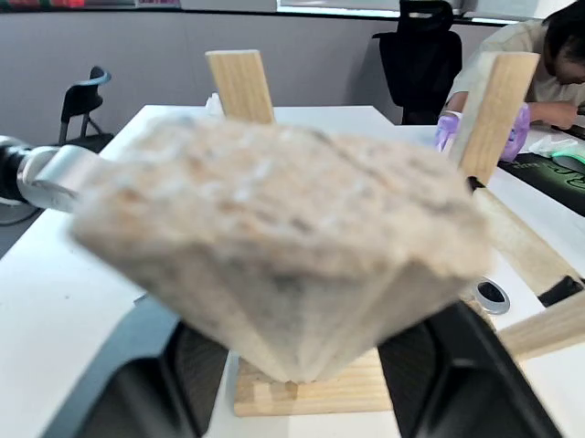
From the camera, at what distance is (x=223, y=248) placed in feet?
0.140

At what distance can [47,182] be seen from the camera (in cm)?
27.4

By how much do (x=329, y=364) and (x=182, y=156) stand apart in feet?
0.224

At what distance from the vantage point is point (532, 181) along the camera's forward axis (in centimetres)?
53.6

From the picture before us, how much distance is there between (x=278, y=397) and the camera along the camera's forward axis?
0.707 feet

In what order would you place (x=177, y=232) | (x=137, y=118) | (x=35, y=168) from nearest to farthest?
(x=177, y=232)
(x=35, y=168)
(x=137, y=118)

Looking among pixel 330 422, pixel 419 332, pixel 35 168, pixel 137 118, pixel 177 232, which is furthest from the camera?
pixel 137 118

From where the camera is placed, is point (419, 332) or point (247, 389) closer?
point (419, 332)

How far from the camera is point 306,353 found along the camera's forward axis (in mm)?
71

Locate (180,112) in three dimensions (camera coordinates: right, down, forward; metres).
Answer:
(-0.298, -0.312, 0.716)

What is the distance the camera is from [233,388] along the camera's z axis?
0.230 metres

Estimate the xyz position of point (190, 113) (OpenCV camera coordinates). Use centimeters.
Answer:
(-27.1, -31.0, 71.4)

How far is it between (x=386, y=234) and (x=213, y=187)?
30 millimetres

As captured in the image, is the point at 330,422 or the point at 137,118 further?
the point at 137,118

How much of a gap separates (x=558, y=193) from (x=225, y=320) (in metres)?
0.674

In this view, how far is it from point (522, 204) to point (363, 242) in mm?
572

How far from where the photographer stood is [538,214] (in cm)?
45.2

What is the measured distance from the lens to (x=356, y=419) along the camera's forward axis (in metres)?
0.217

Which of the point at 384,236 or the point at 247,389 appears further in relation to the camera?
the point at 247,389

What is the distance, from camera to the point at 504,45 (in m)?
0.836

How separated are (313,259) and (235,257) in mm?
12

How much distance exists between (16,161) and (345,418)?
1.315 ft

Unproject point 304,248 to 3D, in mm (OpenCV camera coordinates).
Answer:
(1, 2, 44)
